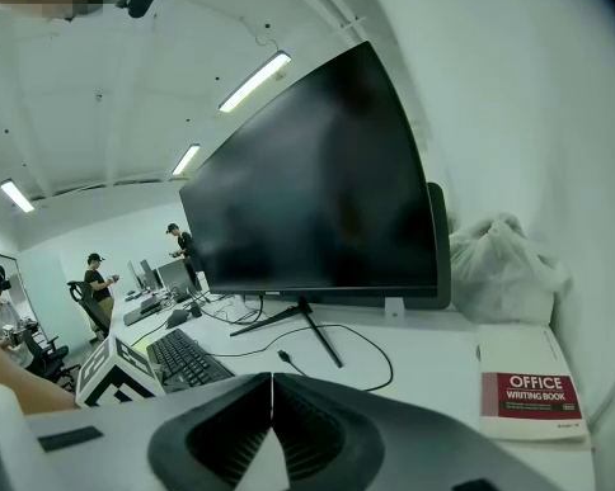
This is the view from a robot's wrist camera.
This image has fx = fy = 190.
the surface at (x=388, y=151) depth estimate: 23.3 cm
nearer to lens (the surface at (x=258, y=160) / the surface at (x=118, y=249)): the surface at (x=258, y=160)
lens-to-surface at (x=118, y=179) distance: 310.0 cm
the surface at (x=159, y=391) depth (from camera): 11.7 cm
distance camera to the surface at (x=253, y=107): 314.9 cm
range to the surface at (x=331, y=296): 32.7 cm
